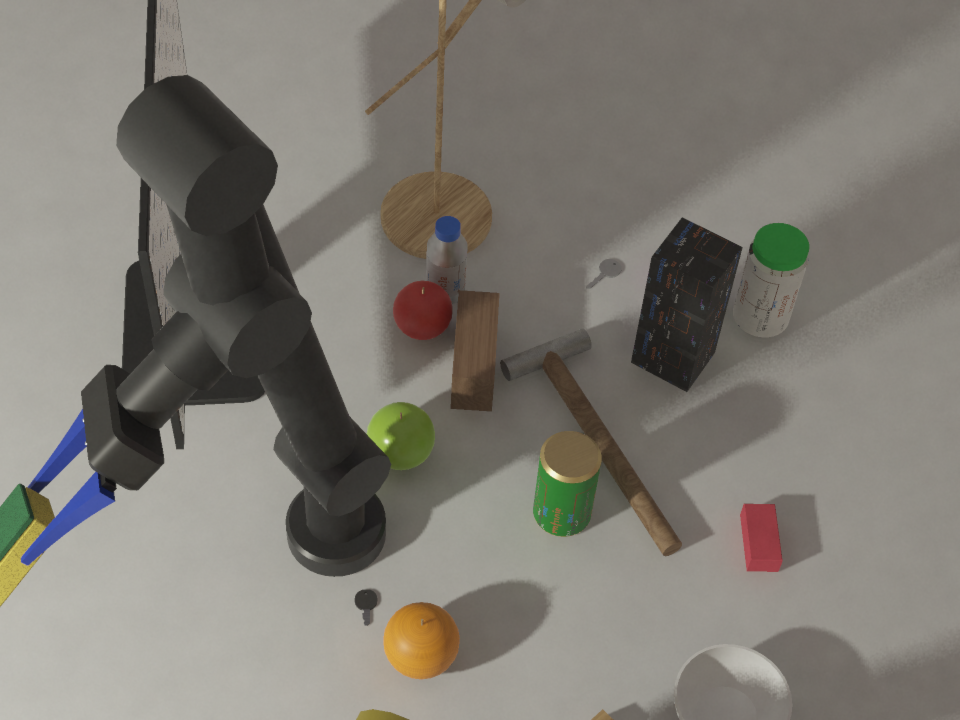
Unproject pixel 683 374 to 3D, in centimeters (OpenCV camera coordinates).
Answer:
(24.0, 1.7, 195.1)

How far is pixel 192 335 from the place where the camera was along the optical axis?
133.1 centimetres

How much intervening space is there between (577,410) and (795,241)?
0.32 m

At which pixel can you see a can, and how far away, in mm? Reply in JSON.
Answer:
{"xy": [566, 483], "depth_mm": 1755}

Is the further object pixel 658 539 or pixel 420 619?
pixel 658 539

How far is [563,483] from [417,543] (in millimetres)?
192

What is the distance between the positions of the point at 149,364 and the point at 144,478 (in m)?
0.09

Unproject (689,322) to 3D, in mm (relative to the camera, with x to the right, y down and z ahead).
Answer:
(237, -42, 1876)

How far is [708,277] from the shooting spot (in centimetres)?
181.8

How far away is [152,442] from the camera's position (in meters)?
1.36

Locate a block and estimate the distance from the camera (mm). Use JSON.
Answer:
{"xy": [475, 351], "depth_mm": 1915}

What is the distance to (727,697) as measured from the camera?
1739 millimetres

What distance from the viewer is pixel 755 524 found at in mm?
1838

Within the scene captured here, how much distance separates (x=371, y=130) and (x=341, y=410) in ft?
2.28

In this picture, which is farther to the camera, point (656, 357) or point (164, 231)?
point (656, 357)

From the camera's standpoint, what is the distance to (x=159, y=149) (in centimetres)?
120.9

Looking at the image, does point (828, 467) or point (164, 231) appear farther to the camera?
point (828, 467)

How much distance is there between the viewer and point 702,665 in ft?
5.69

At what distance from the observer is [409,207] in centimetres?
210.7
